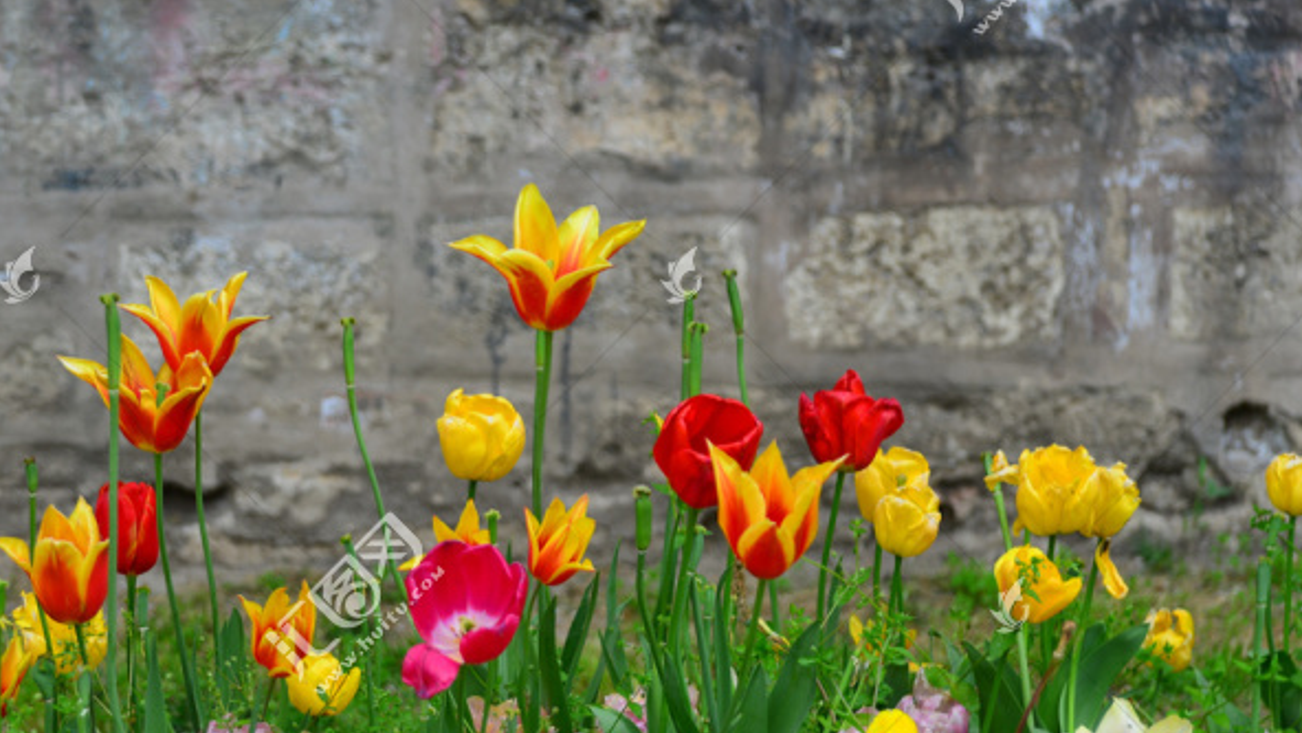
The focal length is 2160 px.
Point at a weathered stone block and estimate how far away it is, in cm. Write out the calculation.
Position in the image: (931, 280)
Edge pixels: (786, 287), (1063, 271)
Span in pixels = √((1063 - 786)² + (287 - 271)²) = 277 px
Actual span ≈ 31.2 cm
Distance from the camera = focal length · actual span / span in pixels = 2160 · 31.2 / 277 = 243.3 cm
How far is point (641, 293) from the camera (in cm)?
242.9
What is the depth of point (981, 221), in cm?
241.3
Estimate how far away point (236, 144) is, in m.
2.376
